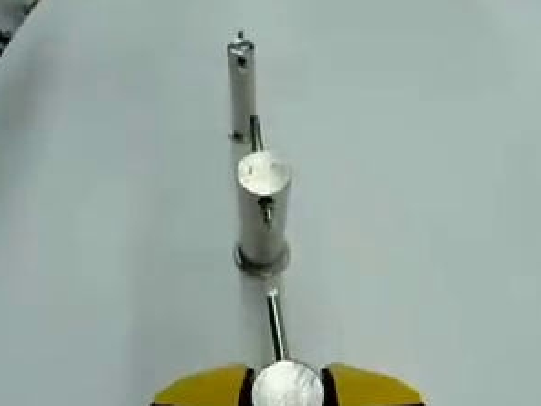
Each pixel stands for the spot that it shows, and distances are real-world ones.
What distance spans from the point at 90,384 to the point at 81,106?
0.188 meters

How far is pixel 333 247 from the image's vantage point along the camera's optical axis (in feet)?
0.627

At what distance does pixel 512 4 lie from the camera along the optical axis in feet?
1.264

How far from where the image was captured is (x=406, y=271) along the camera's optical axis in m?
0.184

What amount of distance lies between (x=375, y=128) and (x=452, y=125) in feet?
0.195

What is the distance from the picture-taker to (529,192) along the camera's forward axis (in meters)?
0.214

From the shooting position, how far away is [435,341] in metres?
0.164

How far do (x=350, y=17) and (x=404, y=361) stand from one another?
0.290 m

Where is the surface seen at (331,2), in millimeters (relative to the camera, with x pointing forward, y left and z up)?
(335, -59, 192)

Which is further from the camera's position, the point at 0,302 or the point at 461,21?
the point at 461,21

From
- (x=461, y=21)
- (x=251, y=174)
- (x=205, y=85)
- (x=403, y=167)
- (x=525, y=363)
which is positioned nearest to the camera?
(x=251, y=174)

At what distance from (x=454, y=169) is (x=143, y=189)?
0.186 meters

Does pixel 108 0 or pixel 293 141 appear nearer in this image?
pixel 293 141

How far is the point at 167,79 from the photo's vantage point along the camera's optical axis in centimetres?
26.2

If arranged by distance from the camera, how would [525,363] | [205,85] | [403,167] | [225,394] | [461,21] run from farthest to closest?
[461,21] > [205,85] > [403,167] > [525,363] > [225,394]

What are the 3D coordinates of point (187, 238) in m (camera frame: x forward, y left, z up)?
(0.192, 0.042, -0.018)

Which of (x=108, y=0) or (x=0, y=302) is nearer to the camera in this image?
(x=0, y=302)

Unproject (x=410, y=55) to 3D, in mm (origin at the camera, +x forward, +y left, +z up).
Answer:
(289, -115, 121)

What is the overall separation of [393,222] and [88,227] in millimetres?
164

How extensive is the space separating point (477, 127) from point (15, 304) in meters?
0.311

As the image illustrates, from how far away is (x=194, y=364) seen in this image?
0.516 ft

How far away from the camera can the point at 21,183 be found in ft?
0.686

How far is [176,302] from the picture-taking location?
173 mm
